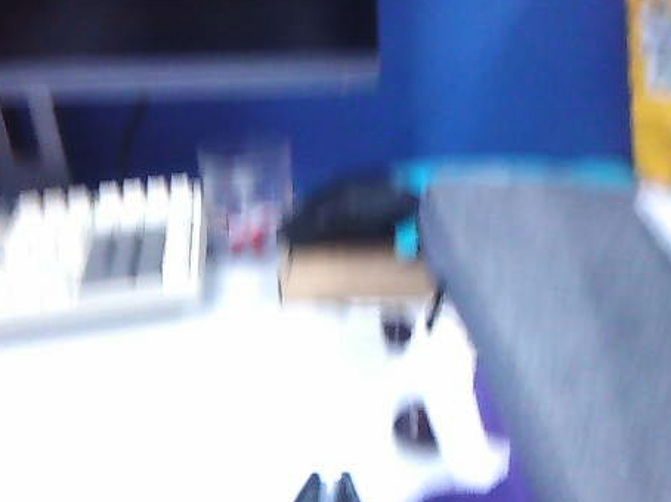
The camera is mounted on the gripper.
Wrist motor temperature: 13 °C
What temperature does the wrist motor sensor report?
The wrist motor sensor reports 13 °C.

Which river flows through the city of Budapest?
The Danube

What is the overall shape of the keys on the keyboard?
Roughly rectangular

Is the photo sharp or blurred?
The photo is blurred.

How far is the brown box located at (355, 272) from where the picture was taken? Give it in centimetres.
around 51.5 cm

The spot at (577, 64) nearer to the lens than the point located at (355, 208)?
no

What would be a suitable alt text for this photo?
A blurry view of a white desk with a pale keyboard, a clear container and a blue background.

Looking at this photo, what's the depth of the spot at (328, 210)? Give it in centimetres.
around 52.0 cm

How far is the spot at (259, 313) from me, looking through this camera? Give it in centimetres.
around 52.1 cm

